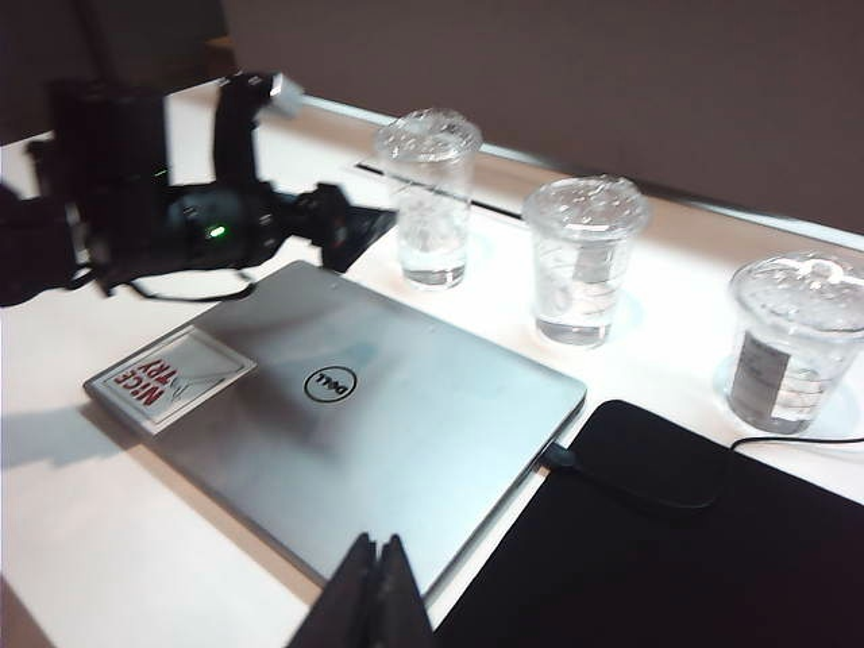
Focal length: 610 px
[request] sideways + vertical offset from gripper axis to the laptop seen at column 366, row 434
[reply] left 1.9 inches / down 8.2 inches
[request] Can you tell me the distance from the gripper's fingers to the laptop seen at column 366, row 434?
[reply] 13.3 inches
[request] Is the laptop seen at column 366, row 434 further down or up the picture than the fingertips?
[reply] up
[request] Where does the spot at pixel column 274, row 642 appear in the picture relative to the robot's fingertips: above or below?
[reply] below
